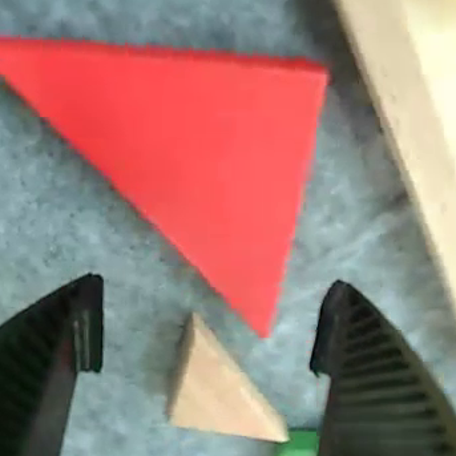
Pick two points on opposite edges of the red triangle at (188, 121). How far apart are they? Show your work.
Real size ≈ 3.8 cm
Endpoints: (119, 191), (255, 55)
Size in pixels = √((255 - 119)² + (191 - 55)²) = 192 px
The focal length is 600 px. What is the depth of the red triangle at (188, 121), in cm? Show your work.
Distance = focal length · real size / size in pixels = 600 · 3.8 / 192 = 11.9 cm
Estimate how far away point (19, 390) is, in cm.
9.2
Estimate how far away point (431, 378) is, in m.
0.092
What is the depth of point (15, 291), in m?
0.153
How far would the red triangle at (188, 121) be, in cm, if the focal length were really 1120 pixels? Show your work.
Distance = focal length · real size / size in pixels = 1120 · 3.8 / 192 = 22.2 cm
